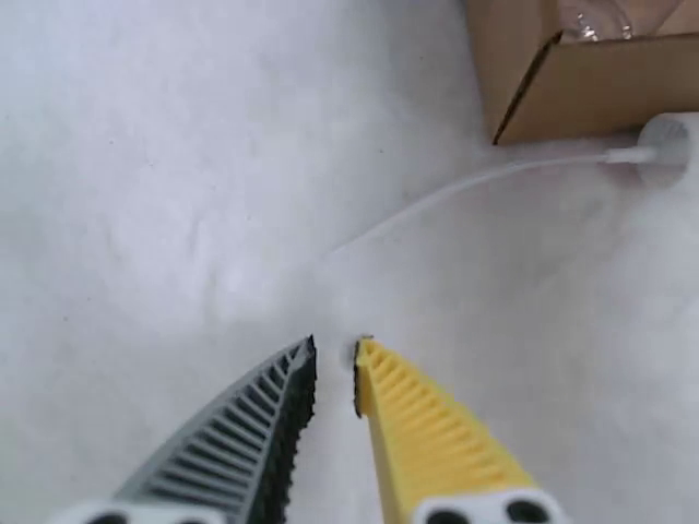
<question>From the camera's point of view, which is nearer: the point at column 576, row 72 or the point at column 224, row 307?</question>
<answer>the point at column 576, row 72</answer>
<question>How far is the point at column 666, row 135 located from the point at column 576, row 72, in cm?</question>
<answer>approximately 5.0 cm</answer>
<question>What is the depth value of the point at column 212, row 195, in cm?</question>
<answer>approximately 17.3 cm</answer>
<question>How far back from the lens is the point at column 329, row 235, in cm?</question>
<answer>approximately 16.8 cm</answer>
